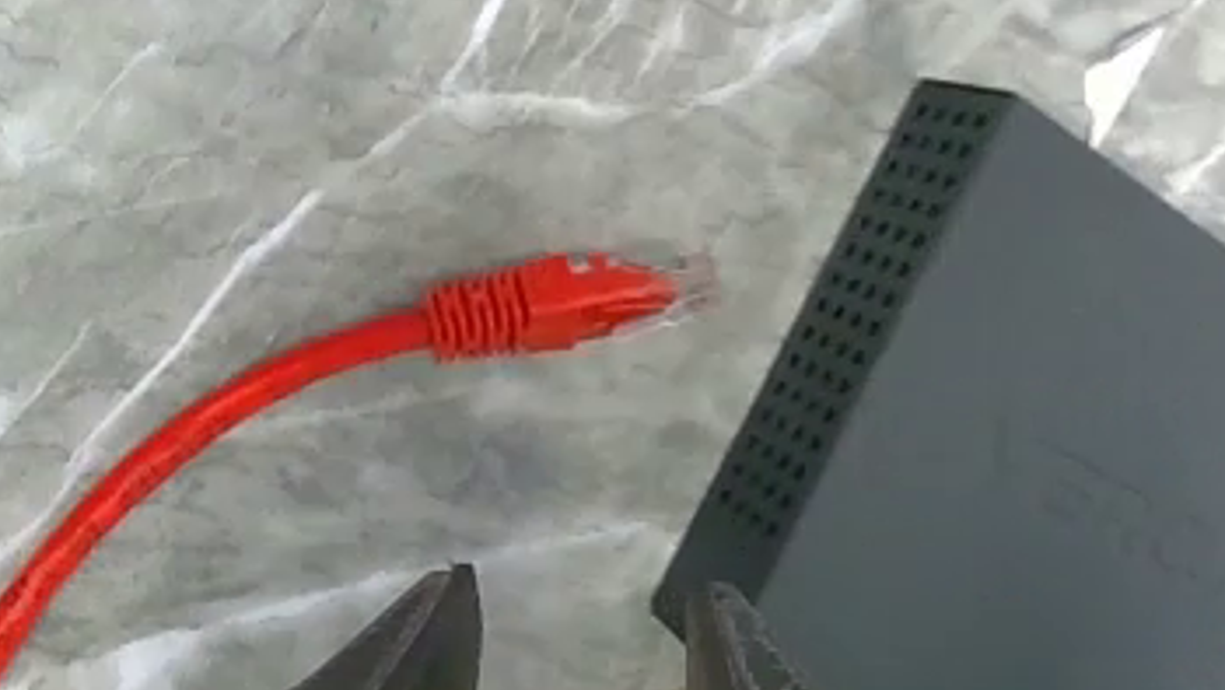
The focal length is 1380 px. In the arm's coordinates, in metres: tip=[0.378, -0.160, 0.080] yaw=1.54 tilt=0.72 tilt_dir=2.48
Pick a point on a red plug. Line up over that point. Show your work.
Red plug: pixel (554, 302)
Spot straight below the gripper: (393, 434)
Error right in the image ≈ 0.024 m
Error up in the image ≈ 0.020 m
Image right, in the arm's axes = (cos(yaw), sin(yaw)) = (cos(1.54), sin(1.54)) = (0.031, 1.000)
Image up, in the arm's axes = (-sin(yaw), cos(yaw)) = (-1.000, 0.031)
Move = error right × image right + error up × image up = 0.024 × (0.031, 1.000) + 0.020 × (-1.000, 0.031) = (-0.019, 0.025) m
New position = tip + move = (0.378, -0.160) + (-0.019, 0.025) = (0.359, -0.135) m
Distance to move = √((-0.019)² + 0.025²) = 0.031 m
Lined up before moving (within 0.02 m)? 0.031 ≥ 0.02, so no
